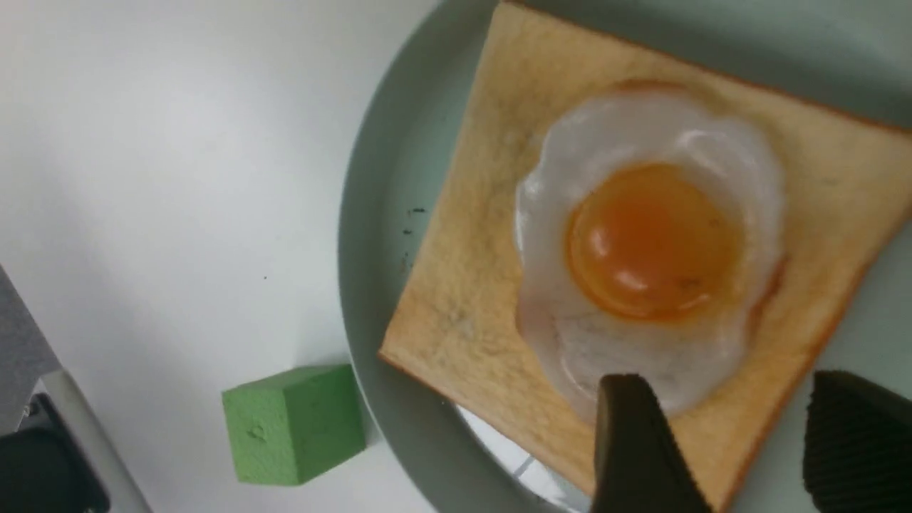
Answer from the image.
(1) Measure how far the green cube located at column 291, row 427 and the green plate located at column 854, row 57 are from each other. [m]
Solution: Approximately 0.198 m.
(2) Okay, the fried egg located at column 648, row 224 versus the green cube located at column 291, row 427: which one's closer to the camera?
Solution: The fried egg.
